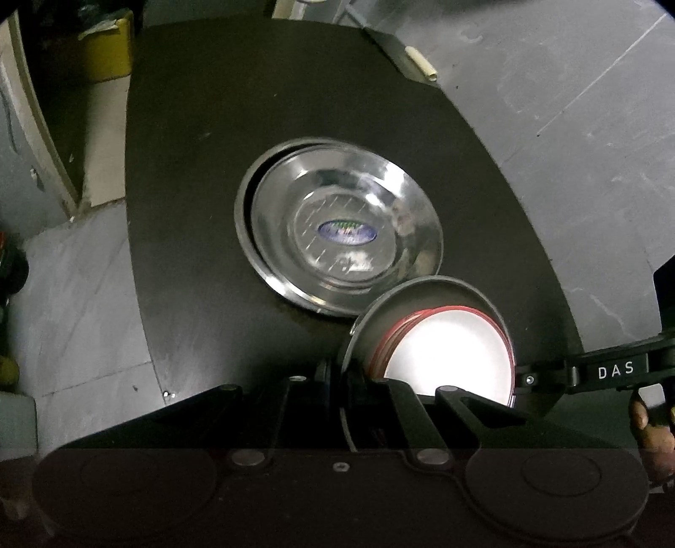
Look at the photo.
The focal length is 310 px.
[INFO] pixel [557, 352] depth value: 336mm
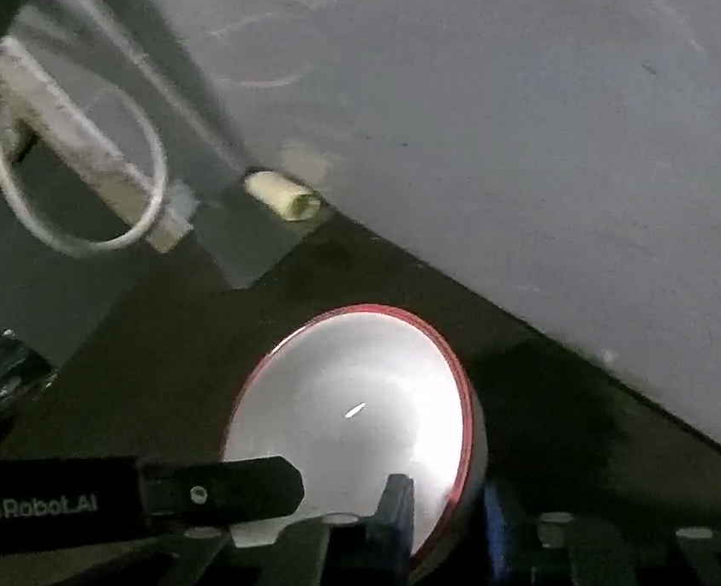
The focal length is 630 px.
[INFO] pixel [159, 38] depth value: 392mm
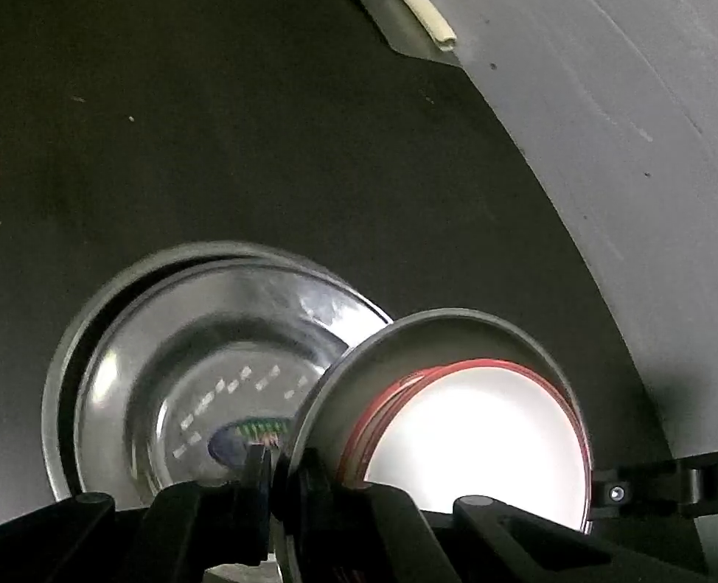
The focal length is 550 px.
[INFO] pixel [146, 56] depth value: 324mm
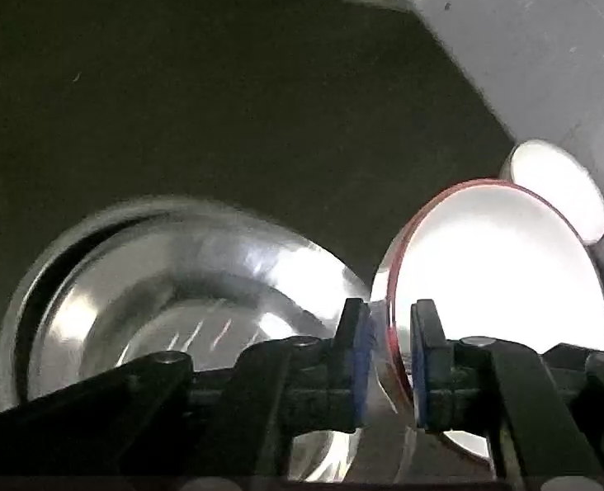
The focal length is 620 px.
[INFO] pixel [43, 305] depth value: 237mm
